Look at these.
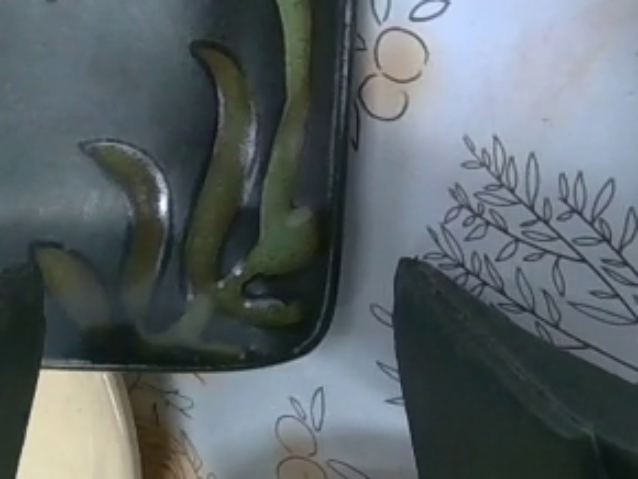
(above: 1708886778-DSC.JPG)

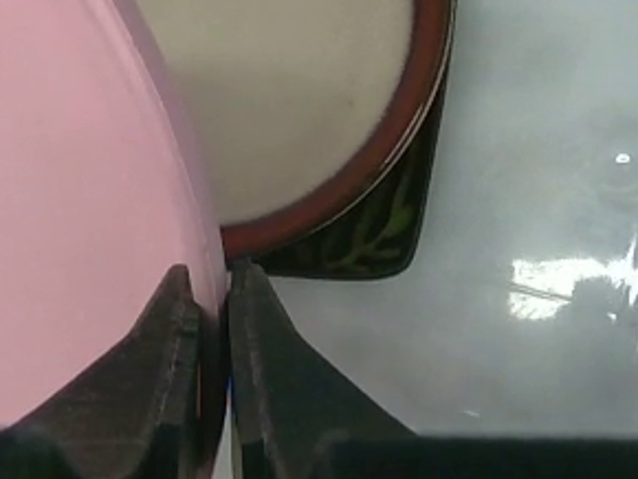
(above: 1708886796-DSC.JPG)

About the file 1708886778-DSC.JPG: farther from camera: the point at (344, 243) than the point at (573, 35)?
Yes

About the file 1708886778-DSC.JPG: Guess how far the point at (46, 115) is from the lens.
0.156 m

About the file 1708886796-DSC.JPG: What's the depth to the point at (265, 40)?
0.345 m

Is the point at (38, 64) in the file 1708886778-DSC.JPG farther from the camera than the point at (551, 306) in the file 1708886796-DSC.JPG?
No

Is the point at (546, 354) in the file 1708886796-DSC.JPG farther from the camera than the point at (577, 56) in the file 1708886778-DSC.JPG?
Yes

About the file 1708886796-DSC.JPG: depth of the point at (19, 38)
0.146 m

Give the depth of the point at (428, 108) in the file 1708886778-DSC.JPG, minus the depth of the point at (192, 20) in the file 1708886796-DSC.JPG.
-0.210 m

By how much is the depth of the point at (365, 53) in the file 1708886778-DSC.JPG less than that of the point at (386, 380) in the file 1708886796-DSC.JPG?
0.214 m

